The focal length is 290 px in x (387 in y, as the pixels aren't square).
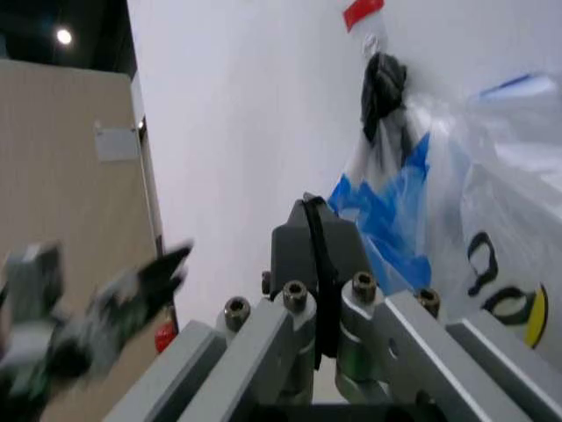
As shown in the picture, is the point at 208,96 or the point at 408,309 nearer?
the point at 408,309

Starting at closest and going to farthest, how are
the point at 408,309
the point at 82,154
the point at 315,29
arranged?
the point at 408,309
the point at 315,29
the point at 82,154

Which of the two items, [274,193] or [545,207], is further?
[274,193]

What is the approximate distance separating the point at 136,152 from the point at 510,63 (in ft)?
7.436

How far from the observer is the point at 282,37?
500mm

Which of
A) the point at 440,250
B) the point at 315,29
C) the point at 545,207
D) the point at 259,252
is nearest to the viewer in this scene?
the point at 545,207

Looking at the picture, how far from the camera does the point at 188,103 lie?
745mm

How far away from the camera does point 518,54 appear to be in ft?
0.914

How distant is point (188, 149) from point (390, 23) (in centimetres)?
56.2

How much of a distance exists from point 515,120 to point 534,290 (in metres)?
0.115

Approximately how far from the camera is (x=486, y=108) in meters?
0.286

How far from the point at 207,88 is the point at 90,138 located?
1.696 metres

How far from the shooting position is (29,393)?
0.243 meters

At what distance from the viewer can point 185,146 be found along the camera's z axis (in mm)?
779

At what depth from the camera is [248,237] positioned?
61.7cm

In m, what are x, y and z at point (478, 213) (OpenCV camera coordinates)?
(0.189, 0.000, 0.268)

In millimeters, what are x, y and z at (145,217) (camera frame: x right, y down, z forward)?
(-964, 21, 2053)

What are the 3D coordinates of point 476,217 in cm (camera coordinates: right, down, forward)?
(18.8, 0.3, 27.0)

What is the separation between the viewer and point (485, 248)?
266 mm

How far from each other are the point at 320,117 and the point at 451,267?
0.822 feet

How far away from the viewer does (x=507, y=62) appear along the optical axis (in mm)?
285
